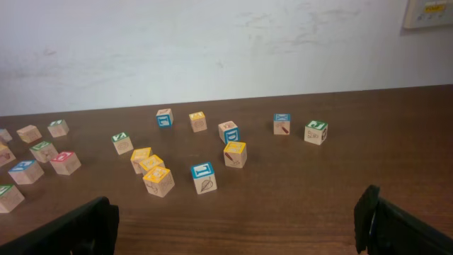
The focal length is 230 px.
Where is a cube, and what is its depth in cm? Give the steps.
Position in the image: (315, 137)
Endpoints: (314, 143), (317, 121)
Size in pixels = √((317 - 314)² + (143 - 121)²) = 22 px
Physical size ≈ 4.2 cm
Depth = focal length × physical size / size in pixels = 230 × 4.2 / 22 = 43.9 cm
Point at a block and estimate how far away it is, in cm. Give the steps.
Position in the image: (203, 176)
Endpoints: (200, 164), (207, 191)
Size in pixels = √((207 - 200)² + (191 - 164)²) = 28 px
Physical size ≈ 4.0 cm
Depth = focal length × physical size / size in pixels = 230 × 4.0 / 28 = 32.9 cm
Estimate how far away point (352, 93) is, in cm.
59.2
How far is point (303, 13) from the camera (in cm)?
52.6
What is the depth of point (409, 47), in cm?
54.1
